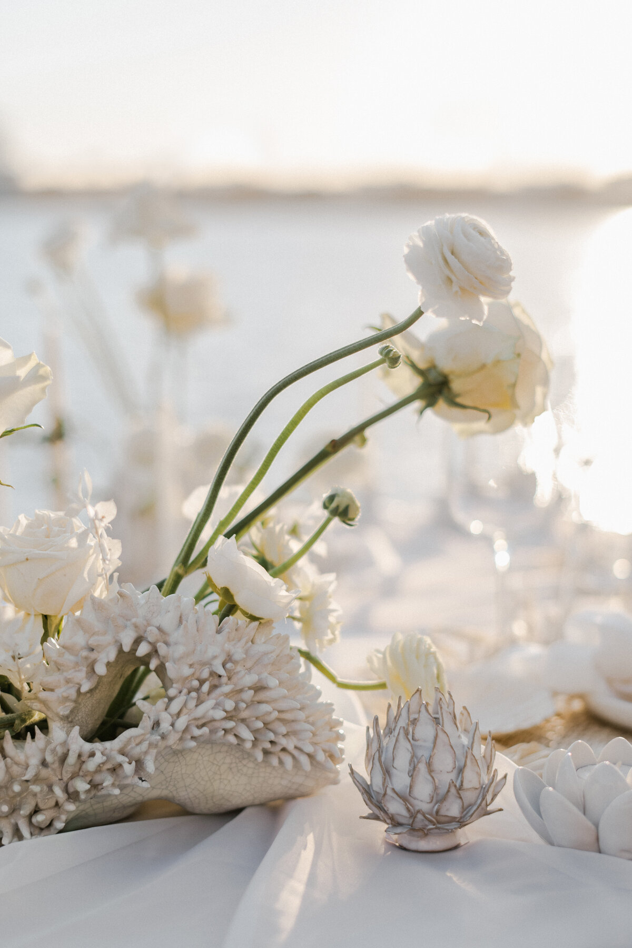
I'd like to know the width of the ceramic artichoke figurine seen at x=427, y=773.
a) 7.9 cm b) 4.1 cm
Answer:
a
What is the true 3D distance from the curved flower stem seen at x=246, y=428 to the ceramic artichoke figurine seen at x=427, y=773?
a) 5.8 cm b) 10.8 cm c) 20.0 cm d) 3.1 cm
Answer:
c
